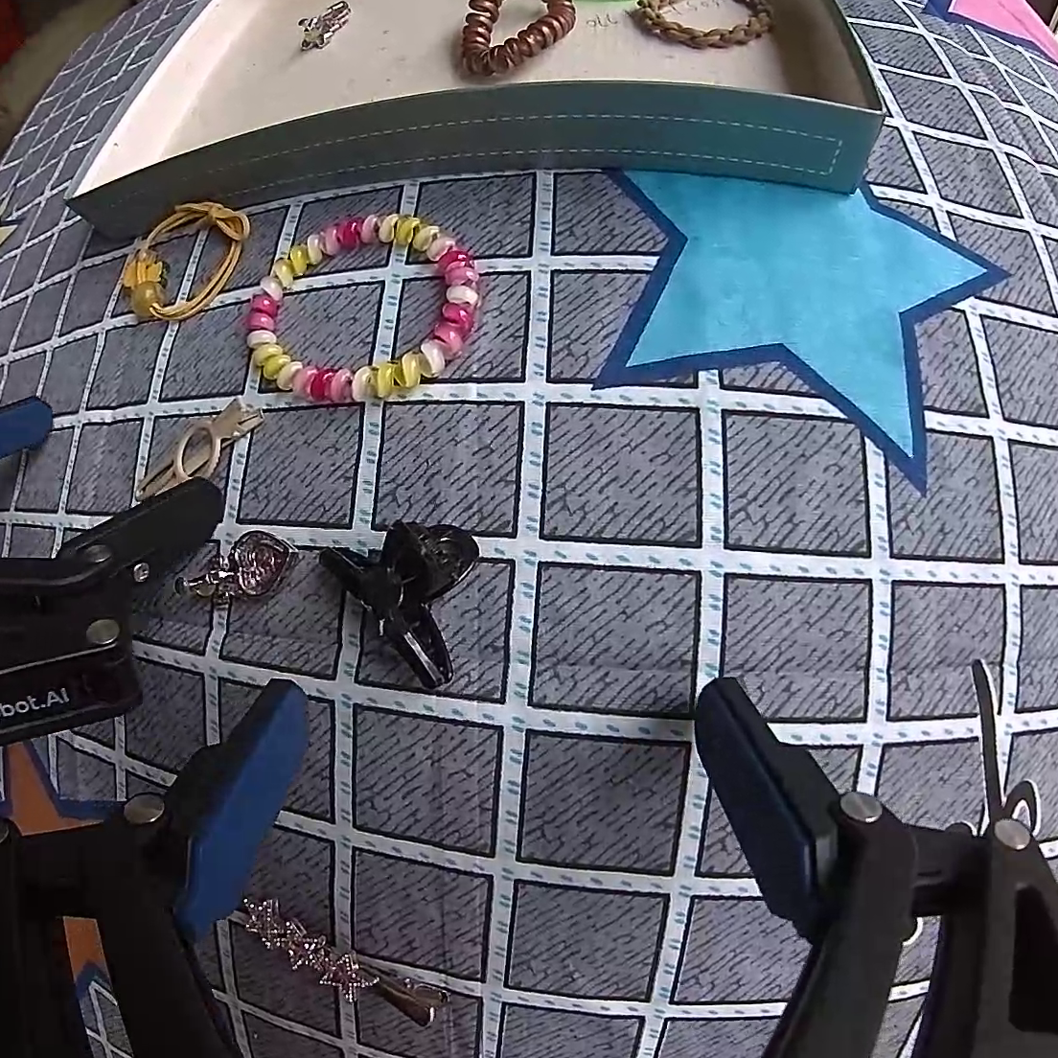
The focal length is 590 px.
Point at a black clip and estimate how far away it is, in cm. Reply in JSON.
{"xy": [417, 564], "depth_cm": 12.6}
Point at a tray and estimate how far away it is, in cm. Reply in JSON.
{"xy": [236, 115], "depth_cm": 19.2}
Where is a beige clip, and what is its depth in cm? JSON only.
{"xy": [236, 422], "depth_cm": 16.0}
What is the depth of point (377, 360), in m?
0.154
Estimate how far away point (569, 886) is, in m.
0.123
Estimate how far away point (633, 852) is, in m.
0.121
